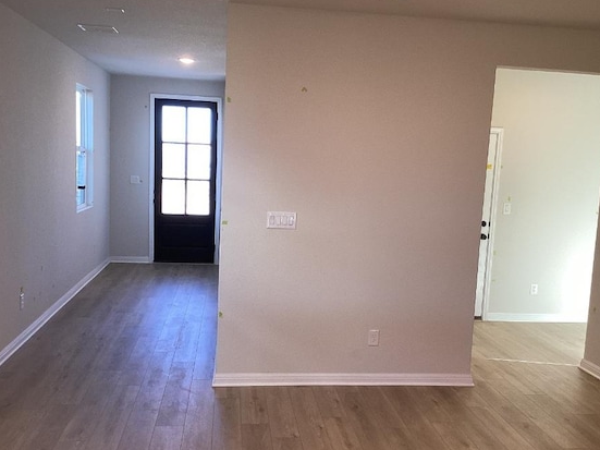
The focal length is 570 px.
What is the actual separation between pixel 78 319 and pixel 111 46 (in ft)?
8.28

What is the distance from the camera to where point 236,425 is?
3.17 meters

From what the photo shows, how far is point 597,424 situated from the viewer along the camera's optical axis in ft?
11.1

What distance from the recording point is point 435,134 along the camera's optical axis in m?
3.70

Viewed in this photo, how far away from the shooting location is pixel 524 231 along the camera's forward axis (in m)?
5.65

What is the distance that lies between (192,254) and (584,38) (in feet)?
18.9

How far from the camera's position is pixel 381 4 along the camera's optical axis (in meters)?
3.33

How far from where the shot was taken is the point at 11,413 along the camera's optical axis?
10.5 ft

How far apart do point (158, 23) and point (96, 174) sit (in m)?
3.16

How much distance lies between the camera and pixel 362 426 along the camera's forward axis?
10.6ft

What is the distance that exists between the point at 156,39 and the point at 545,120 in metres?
3.72

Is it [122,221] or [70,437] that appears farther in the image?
[122,221]

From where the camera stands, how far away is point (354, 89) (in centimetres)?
362

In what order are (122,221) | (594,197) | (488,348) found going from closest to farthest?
(488,348) < (594,197) < (122,221)

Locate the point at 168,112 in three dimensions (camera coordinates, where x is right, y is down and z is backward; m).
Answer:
(-1.80, -1.53, -7.86)

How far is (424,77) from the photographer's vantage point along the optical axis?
365 cm

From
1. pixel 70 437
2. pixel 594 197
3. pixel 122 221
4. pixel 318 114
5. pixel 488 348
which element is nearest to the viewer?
pixel 70 437

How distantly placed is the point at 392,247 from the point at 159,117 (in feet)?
16.6

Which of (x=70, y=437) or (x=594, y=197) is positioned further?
(x=594, y=197)

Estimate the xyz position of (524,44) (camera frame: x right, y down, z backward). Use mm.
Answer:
(1445, -1164, -3670)

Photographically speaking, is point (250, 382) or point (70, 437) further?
point (250, 382)

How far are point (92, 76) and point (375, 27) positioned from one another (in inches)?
160

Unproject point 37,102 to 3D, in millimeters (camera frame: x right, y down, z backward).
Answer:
(-2065, -959, -4555)
